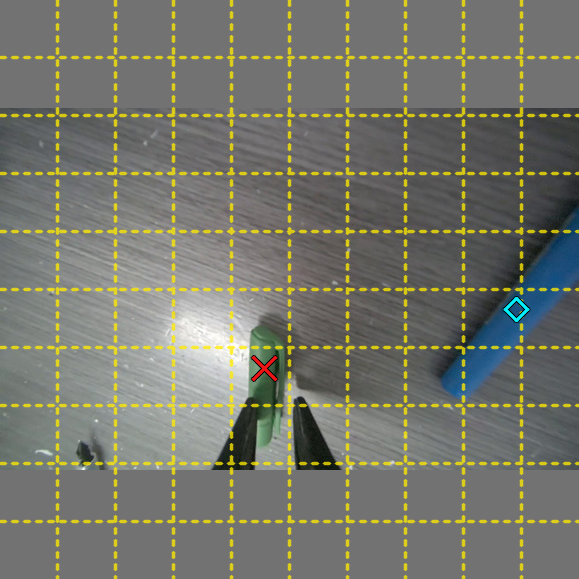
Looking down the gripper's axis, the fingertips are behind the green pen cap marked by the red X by 0.3in.
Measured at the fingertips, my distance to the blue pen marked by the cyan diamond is 4.0in.
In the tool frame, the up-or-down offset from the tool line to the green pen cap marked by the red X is 0.6in up.
